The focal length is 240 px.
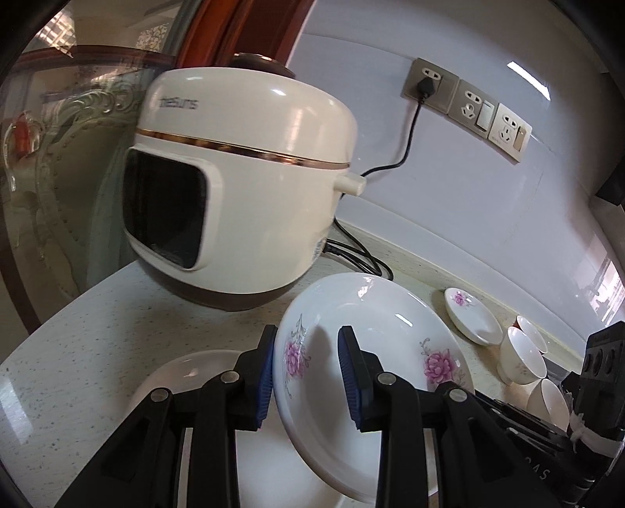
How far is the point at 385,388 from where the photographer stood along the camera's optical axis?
72 millimetres

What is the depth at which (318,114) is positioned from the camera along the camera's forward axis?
16.0 cm

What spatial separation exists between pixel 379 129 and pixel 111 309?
47.5cm

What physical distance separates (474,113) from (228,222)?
0.45 meters

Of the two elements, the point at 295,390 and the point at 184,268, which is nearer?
the point at 295,390

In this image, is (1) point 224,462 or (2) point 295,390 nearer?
(1) point 224,462

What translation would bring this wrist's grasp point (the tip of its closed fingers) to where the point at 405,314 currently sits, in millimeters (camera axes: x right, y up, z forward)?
(71, 0, 35)

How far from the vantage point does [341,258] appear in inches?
15.86

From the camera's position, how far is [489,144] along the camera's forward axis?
30.8cm

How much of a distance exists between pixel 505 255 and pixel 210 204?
1.751 feet

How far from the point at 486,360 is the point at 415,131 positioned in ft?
1.35

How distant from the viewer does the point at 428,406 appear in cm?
6.5

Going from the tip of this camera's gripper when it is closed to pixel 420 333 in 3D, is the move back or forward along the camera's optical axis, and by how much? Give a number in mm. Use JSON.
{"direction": "forward", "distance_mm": 30}

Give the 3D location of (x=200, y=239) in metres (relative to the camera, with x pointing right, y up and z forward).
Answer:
(-0.079, 0.020, 0.164)

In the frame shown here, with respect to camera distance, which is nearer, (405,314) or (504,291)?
(405,314)

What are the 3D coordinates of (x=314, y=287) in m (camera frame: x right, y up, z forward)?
(0.004, -0.012, 0.150)

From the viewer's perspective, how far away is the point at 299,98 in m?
0.14

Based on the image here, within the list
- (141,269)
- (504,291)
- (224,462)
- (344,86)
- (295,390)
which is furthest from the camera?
(504,291)

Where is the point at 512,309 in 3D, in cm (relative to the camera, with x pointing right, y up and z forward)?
(48.8, -10.1, 41.7)

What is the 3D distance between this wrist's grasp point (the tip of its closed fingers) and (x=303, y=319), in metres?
0.008

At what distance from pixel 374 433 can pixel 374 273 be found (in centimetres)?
30.1

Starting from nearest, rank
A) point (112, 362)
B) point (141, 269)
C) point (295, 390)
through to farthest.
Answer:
1. point (295, 390)
2. point (112, 362)
3. point (141, 269)

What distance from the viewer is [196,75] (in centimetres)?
12.3

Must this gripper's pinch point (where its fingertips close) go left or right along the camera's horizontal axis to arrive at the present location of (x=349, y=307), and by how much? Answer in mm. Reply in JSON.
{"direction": "right", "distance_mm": 27}

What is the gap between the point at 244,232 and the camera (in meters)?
0.18

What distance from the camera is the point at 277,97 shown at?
138 millimetres

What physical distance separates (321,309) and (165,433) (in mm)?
111
